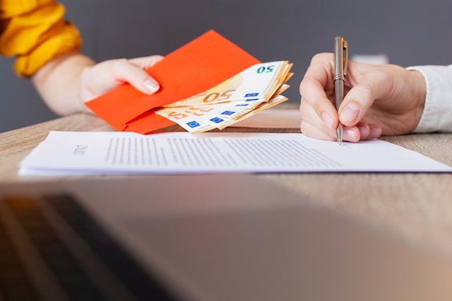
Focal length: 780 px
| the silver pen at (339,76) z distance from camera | 63 centimeters. |
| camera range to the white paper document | 52 centimeters. |
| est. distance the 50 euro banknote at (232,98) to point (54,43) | 34 centimeters. |
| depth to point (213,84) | 71 centimeters. |
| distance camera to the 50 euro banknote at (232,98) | 67 centimeters. |
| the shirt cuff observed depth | 68 centimeters. |
